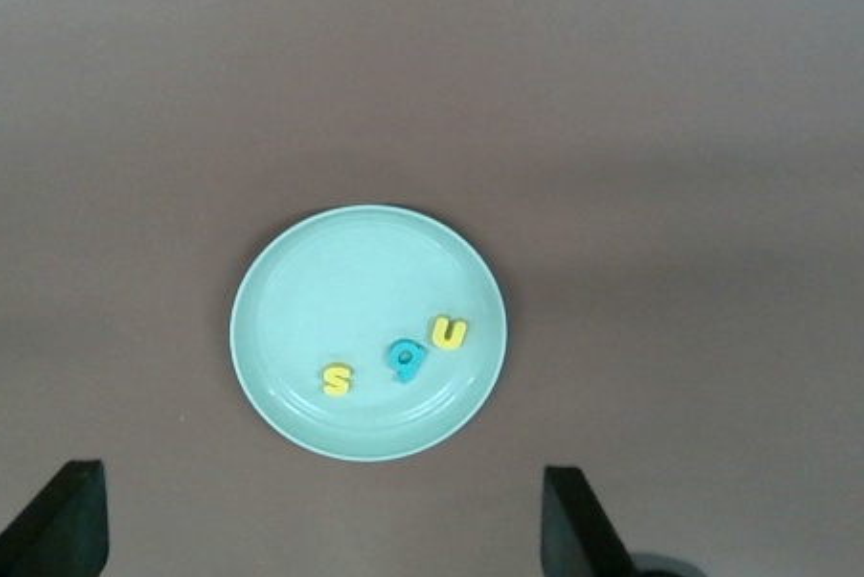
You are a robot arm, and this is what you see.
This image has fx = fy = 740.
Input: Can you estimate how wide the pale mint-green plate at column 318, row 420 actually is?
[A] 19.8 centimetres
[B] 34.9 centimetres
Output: A
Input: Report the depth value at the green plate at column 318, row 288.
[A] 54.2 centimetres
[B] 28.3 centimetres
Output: A
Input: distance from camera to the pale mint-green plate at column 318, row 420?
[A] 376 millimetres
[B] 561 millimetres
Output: B
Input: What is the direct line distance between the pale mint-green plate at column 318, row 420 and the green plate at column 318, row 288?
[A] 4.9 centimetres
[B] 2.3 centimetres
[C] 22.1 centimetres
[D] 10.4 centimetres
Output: D
